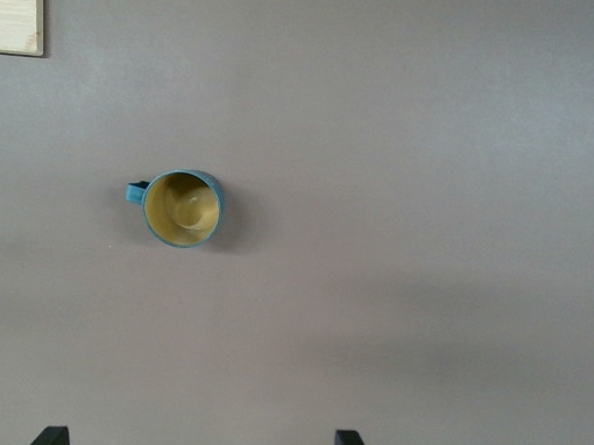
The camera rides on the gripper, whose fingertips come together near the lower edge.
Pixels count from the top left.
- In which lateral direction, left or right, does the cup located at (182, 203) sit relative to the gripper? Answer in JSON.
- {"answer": "left"}
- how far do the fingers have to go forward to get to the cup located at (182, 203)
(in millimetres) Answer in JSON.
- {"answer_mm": 409}
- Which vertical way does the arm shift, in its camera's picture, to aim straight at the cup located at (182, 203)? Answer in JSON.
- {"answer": "up"}
